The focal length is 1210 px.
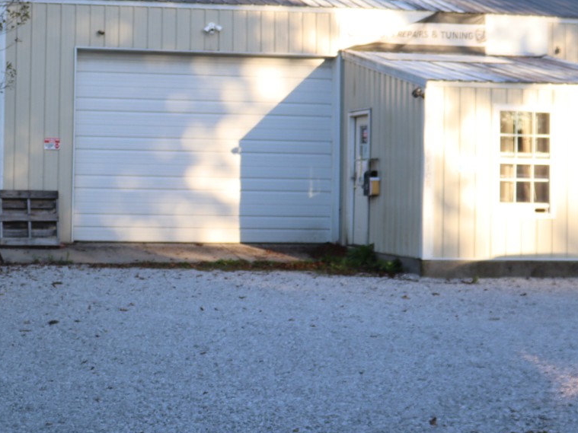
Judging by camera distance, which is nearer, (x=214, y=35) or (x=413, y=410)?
(x=413, y=410)

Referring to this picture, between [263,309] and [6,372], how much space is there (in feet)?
11.4

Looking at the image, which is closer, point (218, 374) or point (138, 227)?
point (218, 374)

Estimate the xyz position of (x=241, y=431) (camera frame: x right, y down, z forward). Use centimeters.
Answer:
(-25, 111, 637)

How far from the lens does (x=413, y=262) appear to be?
14067 mm

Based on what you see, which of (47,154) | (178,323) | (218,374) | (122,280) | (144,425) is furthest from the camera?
(47,154)

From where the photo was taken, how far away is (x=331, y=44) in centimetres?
1636

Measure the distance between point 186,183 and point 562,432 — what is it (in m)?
10.0

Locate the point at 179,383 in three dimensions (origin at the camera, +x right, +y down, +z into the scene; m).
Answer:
(-0.68, 1.04, 7.59)

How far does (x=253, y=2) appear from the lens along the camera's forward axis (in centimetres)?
1608

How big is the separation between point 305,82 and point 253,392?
9.43 m

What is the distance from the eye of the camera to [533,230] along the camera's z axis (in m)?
14.4

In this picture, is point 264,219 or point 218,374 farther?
point 264,219

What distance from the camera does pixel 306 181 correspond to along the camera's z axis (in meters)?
16.4

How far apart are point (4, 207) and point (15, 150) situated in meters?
0.75

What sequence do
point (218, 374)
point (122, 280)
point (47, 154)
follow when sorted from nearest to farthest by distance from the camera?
point (218, 374) < point (122, 280) < point (47, 154)

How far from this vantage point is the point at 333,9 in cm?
1634

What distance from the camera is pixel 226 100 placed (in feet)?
52.6

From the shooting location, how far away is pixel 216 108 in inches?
629

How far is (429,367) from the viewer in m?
8.33

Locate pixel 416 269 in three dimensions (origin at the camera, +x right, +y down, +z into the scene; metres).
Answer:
(1.40, 0.58, 14.02)

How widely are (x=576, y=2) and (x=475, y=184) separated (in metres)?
6.22

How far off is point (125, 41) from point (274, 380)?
8.52 meters
